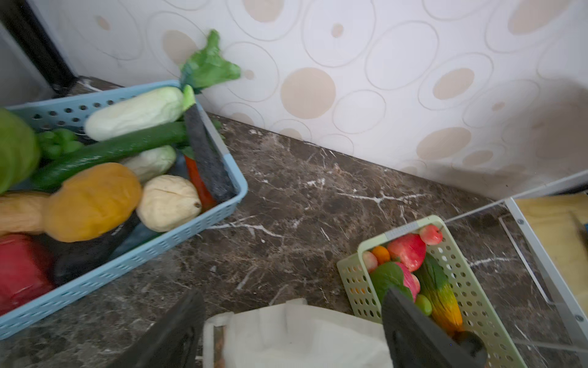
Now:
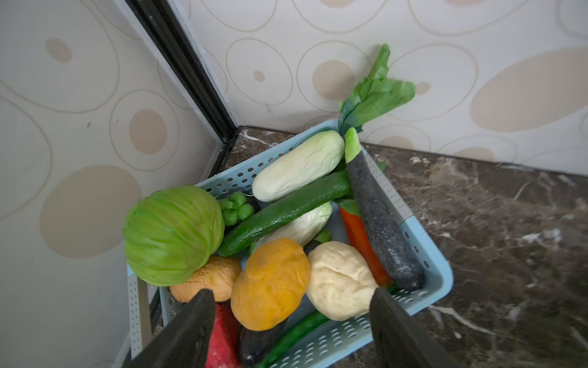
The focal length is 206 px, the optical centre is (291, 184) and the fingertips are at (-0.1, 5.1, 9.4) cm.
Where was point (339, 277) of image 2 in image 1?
[166, 193]
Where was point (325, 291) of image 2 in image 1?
[153, 205]
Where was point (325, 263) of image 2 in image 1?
[155, 185]
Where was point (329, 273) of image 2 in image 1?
[158, 192]
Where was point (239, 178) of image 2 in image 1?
[68, 115]
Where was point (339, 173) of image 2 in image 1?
[179, 122]
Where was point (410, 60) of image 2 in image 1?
[237, 50]
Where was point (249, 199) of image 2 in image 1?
[79, 137]
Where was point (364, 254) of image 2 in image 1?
[198, 187]
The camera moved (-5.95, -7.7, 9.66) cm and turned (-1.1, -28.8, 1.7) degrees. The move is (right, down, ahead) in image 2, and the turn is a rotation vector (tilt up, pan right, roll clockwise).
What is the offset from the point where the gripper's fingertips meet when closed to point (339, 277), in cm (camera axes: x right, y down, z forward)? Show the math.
Same point in image 1: (166, 193)
Lens distortion: small
Without the rotation = (166, 193) rotated by (1.1, 28.8, -1.7) degrees = (282, 190)
Disparity in y = 190 - 277 = -87 px
Pixels from centre = 190 - 184 = 6 px
Depth = (focal length * move down - pixels from centre * move ahead) / disparity = (206 * (-7.7) - 6 * 9.66) / (-87) = (-1586.2 - 57.96) / (-87) = -1644.16 / (-87) = 18.9 cm
Right of the camera ~ 4.4 cm
Down from the camera ~ 8.0 cm
Offset = (right, down, depth) - fingertips = (4.4, 8.0, 18.9) - (-0.1, 5.1, 9.4) = (4.5, 2.9, 9.5) cm
Between the fingers? no
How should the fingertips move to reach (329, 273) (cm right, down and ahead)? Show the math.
Same point in image 1: (158, 192)
Lens distortion: small
Without the rotation = (158, 192) rotated by (1.1, 28.8, -1.7) degrees = (277, 189)
Disparity in y = 189 - 273 = -84 px
Pixels from centre = 189 - 184 = 5 px
Depth = (focal length * move down - pixels from centre * move ahead) / disparity = (206 * (-7.7) - 5 * 9.66) / (-84) = (-1586.2 - 48.3) / (-84) = -1634.5 / (-84) = 19.5 cm
Right of the camera ~ 3.6 cm
Down from the camera ~ 7.9 cm
Offset = (right, down, depth) - fingertips = (3.6, 7.9, 19.5) - (-0.1, 5.1, 9.4) = (3.7, 2.8, 10.1) cm
Between the fingers? no
